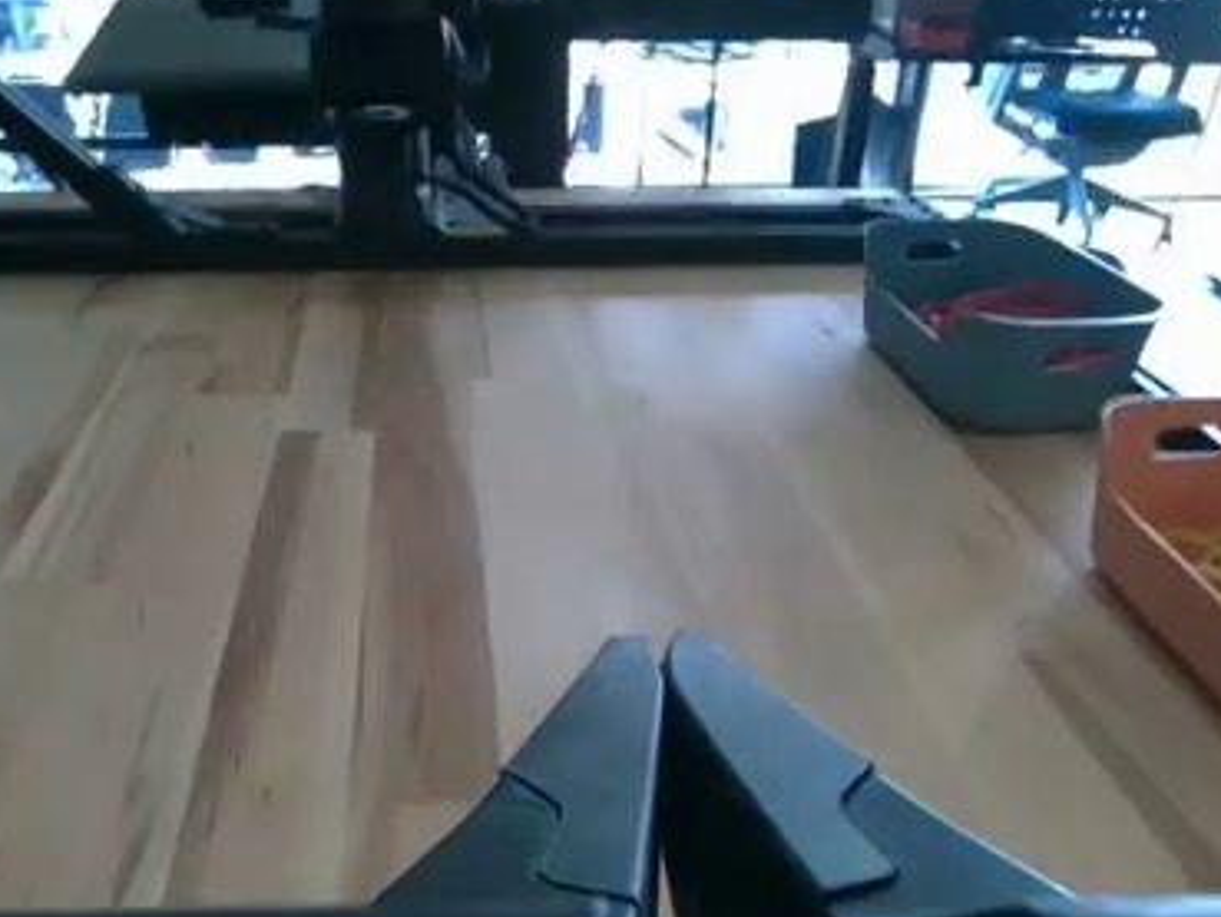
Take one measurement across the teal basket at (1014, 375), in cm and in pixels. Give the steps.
True size ~ 13.9 cm
Opposite edges: (863, 318), (1147, 334)
Size in pixels = sqrt((1147 - 863)**2 + (334 - 318)**2) = 284 px
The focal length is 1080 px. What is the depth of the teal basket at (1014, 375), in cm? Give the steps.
Distance from the camera = focal length * true size / size in pixels = 1080 * 13.9 / 284 = 52.9 cm
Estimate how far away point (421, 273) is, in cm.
68.2
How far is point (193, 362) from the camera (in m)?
0.549
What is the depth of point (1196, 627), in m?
0.342
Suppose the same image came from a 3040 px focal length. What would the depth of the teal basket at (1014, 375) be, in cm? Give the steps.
Distance from the camera = focal length * true size / size in pixels = 3040 * 13.9 / 284 = 148.8 cm
